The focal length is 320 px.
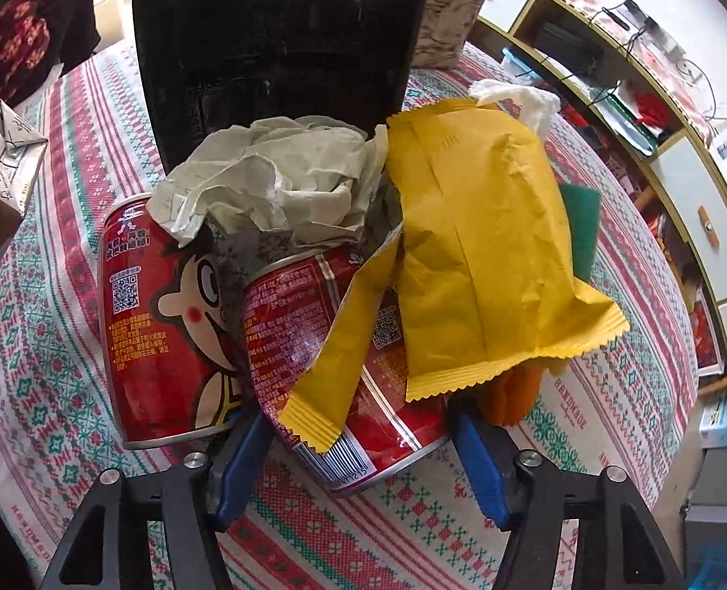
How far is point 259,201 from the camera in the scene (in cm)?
8.2

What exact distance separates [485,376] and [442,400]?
2.5cm

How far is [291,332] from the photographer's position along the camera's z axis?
9.0 cm

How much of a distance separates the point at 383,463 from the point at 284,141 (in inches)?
3.99

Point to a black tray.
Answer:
(279, 41)

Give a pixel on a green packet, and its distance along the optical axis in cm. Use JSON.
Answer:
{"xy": [579, 226], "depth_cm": 10.4}

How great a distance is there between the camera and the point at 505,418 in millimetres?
118

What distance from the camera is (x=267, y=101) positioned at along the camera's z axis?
0.11 meters

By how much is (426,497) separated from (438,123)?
0.15 metres

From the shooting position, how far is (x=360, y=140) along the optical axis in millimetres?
91

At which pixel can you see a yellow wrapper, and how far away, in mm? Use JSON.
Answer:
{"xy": [473, 241], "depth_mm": 84}

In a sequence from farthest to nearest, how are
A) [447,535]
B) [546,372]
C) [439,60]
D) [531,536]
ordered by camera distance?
[439,60] → [546,372] → [447,535] → [531,536]

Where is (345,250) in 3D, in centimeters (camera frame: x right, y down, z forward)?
(-0.5, -1.4, 9.6)

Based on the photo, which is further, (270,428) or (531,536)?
(270,428)

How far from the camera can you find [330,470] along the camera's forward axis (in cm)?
8.5

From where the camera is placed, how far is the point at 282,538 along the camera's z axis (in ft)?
0.33

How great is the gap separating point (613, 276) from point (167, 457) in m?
0.30

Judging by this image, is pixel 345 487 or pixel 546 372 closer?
pixel 345 487

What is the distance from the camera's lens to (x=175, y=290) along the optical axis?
8.3cm

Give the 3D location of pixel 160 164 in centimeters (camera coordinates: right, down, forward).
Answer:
(-11.2, -7.5, 13.9)
